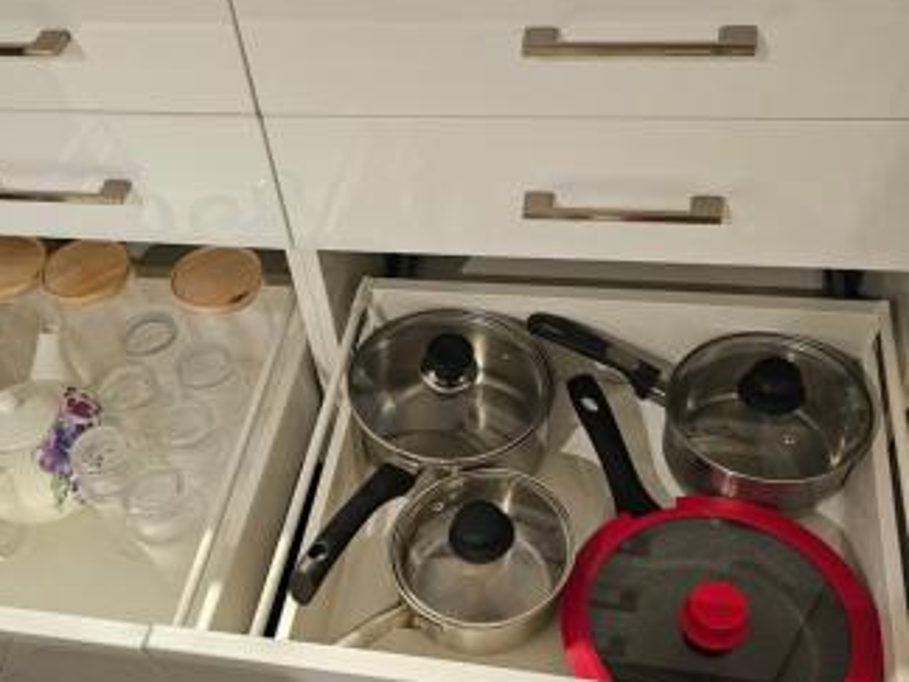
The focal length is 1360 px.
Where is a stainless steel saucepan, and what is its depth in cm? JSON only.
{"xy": [747, 411], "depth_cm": 130.9}
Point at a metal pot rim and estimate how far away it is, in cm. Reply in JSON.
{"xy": [792, 346], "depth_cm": 129.3}
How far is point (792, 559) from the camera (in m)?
1.208
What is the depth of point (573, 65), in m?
1.059
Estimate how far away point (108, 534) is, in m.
1.393
